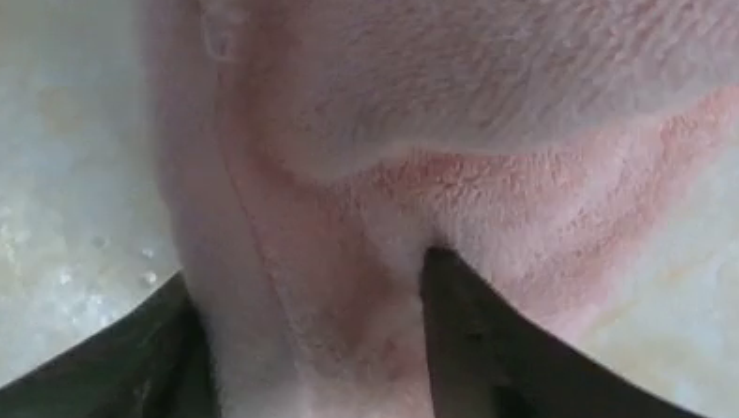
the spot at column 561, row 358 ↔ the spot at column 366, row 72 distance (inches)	2.2
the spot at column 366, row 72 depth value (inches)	5.1
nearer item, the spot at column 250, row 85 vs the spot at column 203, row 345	spot at column 203, row 345
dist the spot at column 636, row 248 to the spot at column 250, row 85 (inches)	3.1
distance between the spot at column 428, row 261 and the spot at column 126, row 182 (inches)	2.2
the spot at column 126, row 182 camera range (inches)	5.7
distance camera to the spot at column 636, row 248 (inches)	6.1
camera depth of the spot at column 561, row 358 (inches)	3.7
